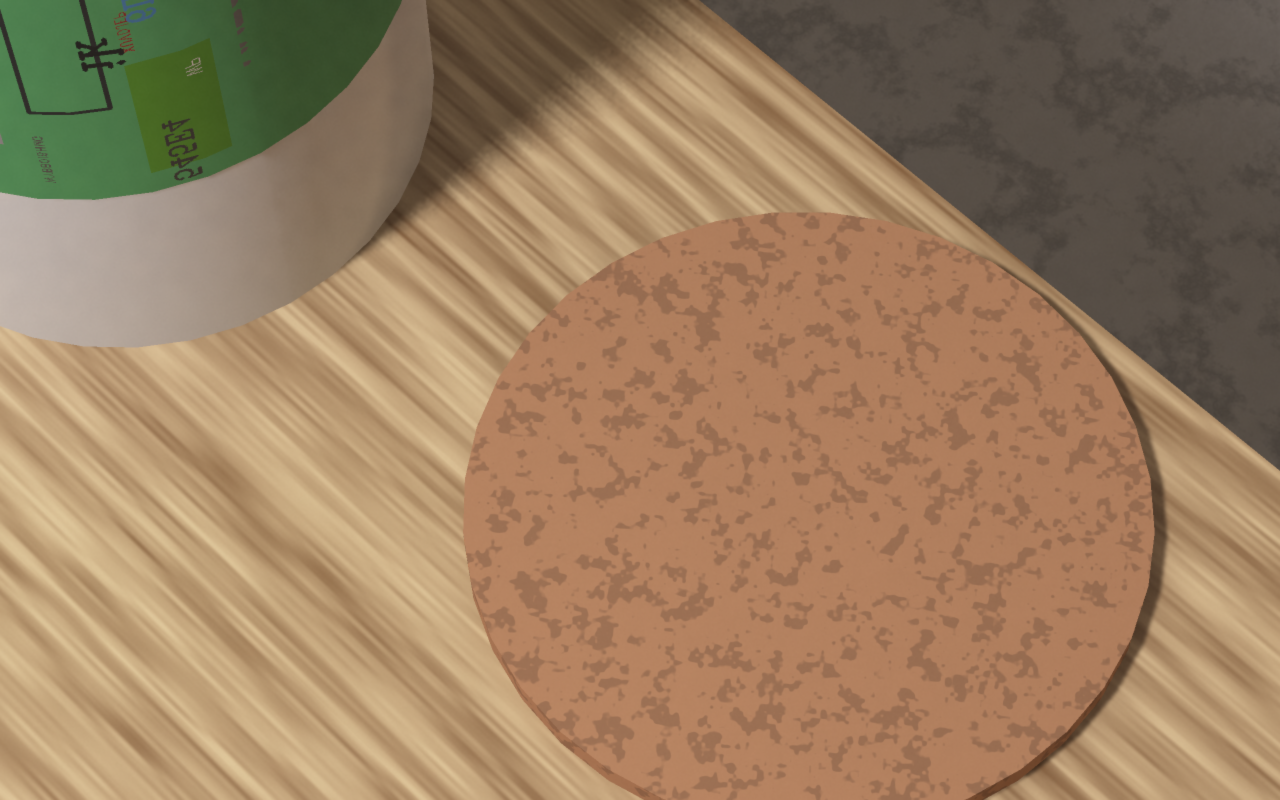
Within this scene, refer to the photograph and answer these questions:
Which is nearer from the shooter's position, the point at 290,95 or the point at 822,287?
the point at 290,95

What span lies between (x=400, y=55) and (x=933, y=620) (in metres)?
0.108

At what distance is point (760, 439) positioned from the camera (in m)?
0.460

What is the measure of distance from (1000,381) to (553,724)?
0.081 m

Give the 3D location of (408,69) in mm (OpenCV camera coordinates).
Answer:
(-33, -47, 467)

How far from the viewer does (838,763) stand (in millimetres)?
437

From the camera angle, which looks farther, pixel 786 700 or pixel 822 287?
pixel 822 287

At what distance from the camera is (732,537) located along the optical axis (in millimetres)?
453

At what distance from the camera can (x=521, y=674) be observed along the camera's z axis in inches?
17.46

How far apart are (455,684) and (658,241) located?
0.073 meters

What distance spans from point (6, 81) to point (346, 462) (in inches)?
3.14

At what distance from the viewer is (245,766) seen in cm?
44.2

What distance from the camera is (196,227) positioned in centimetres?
44.9

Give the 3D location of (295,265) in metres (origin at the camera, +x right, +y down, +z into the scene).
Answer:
(-0.049, -0.019, 0.469)

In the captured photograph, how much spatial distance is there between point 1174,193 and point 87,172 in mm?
1201

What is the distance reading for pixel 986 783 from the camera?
435 mm

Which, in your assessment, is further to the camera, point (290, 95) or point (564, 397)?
point (564, 397)

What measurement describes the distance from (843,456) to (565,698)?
0.053m

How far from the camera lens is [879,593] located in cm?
44.9

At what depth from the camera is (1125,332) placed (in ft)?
5.078

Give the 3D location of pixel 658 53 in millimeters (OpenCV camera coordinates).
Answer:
(3, -52, 496)
